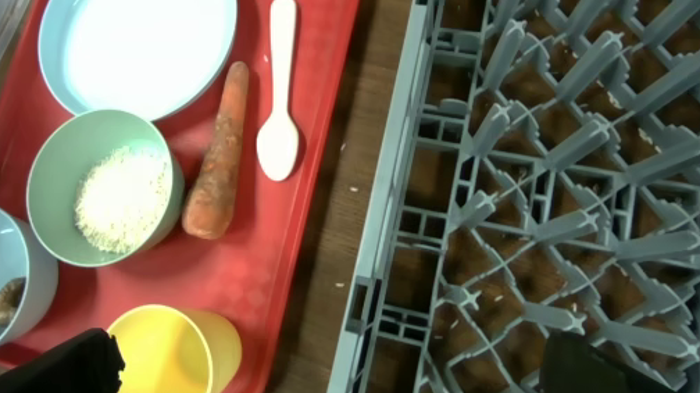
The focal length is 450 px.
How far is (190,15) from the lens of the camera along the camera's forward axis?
38.8 centimetres

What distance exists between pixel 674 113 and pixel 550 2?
119 millimetres

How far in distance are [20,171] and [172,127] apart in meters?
0.149

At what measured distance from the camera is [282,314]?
322mm

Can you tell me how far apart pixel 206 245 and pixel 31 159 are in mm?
188

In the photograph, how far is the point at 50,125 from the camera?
0.389 metres

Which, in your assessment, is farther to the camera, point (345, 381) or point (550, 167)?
point (550, 167)

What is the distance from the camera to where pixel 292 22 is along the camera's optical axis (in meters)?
0.372

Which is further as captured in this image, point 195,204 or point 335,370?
point 195,204

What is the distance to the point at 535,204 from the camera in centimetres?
32.4

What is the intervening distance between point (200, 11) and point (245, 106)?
0.107 meters

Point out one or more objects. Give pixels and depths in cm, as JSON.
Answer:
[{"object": "pale blue plate", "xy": [139, 25], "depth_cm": 39.2}, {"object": "red tray", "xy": [332, 65], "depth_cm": 36.0}, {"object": "yellow cup", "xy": [172, 361], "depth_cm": 30.8}, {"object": "carrot stick", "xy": [218, 153], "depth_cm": 33.7}, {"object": "grey rack", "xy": [582, 175], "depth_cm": 32.5}, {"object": "white plastic spoon", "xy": [279, 93], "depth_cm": 36.3}]

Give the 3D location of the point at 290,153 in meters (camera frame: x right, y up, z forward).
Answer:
(-0.047, 0.034, 0.352)

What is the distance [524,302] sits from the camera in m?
0.308

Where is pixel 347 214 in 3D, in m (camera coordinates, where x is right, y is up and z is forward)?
(-0.002, -0.014, 0.344)

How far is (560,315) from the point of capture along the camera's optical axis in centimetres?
28.7

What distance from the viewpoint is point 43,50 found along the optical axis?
0.382 metres

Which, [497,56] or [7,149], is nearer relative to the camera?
[497,56]
